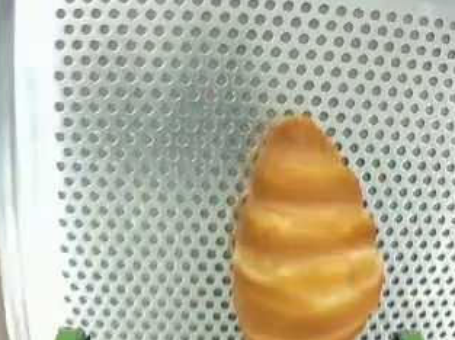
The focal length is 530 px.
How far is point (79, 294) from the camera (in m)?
0.26
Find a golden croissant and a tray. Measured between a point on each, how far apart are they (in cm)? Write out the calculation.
Golden croissant: at (307, 266), depth: about 21.3 cm
Tray: at (146, 53), depth: about 22.5 cm
Offset in the image plane: about 11.5 cm
Depth offset = 22.5 - 21.3 = 1.2 cm
Total distance = sqrt(offset in the image plane^2 + depth offset^2) = sqrt(11.5^2 + 1.2^2) = 11.6 cm
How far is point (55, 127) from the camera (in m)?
0.23
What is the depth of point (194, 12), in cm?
22.1
